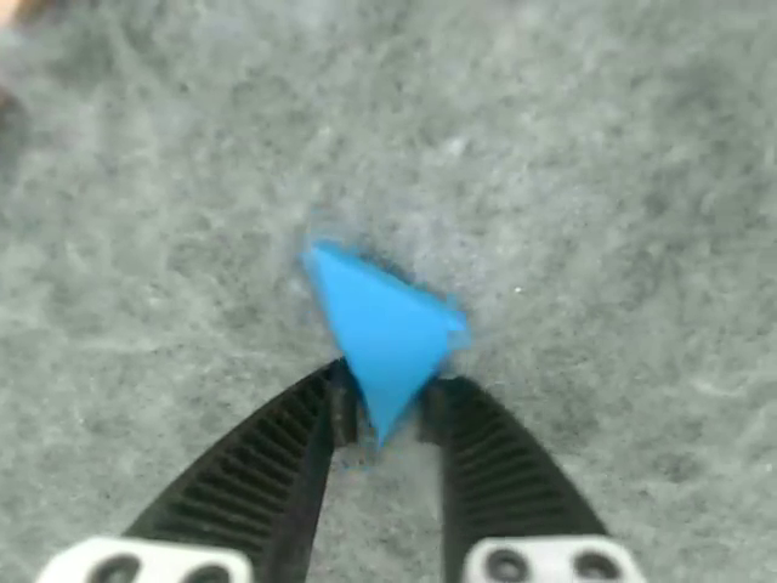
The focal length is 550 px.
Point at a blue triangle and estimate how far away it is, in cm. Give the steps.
Position in the image: (387, 327)
Edges: (338, 347), (450, 300)
Size in the image = √((450 − 338)² + (347 − 300)²) = 121 px
True size ≈ 2.5 cm
Distance from the camera = focal length × true size ÷ size in the image = 550 × 2.5 ÷ 121 = 11.4 cm
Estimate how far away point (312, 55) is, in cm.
9.1
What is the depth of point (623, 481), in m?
0.133
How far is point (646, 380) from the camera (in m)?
0.122
